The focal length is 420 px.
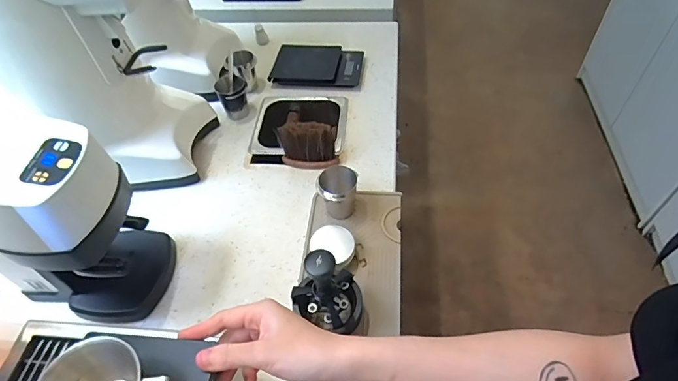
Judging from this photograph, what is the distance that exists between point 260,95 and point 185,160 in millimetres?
237

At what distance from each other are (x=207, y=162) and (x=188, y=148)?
0.159 feet

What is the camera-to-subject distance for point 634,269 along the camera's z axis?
1.417m

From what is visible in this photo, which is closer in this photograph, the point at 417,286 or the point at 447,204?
the point at 417,286

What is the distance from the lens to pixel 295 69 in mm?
851

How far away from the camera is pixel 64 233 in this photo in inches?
16.69

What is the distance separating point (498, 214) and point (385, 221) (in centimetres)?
113.5

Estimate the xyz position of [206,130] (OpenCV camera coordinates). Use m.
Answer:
(-0.254, -0.116, 0.803)

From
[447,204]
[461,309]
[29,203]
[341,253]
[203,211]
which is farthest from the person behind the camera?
[447,204]

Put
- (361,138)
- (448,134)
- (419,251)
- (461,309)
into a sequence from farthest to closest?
1. (448,134)
2. (419,251)
3. (461,309)
4. (361,138)

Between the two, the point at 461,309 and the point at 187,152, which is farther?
the point at 461,309

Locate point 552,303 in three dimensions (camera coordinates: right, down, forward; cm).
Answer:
(69.5, 36.7, 136.2)

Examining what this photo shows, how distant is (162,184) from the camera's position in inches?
27.55

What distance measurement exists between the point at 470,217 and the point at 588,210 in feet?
1.430

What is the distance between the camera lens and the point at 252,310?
0.366 meters

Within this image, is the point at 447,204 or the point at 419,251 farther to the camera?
the point at 447,204

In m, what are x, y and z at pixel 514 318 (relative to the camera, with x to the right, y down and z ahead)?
(0.566, 0.412, 1.349)

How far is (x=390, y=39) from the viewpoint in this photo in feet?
3.080

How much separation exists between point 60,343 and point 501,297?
130.7 centimetres

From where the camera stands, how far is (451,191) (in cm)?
171.6

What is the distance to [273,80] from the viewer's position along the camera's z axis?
84.7cm

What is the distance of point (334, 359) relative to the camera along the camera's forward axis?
33.2 centimetres

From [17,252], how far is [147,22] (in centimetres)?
50.0
